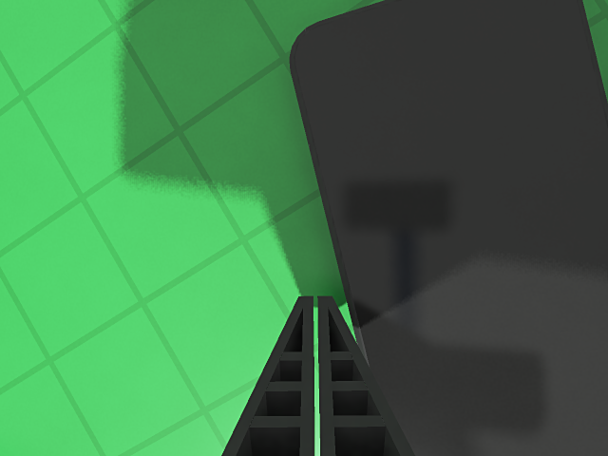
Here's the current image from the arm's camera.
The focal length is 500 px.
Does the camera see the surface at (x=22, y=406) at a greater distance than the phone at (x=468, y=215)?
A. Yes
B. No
A.
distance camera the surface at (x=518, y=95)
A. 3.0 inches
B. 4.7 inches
B.
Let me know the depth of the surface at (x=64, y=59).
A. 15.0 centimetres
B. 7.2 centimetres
A.
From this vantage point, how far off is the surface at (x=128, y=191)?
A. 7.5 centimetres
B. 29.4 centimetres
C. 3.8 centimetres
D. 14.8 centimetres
D.
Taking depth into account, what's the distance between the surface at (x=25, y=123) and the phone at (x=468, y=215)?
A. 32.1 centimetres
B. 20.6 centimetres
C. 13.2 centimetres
C.
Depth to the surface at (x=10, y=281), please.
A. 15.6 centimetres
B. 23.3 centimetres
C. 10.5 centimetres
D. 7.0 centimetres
A.
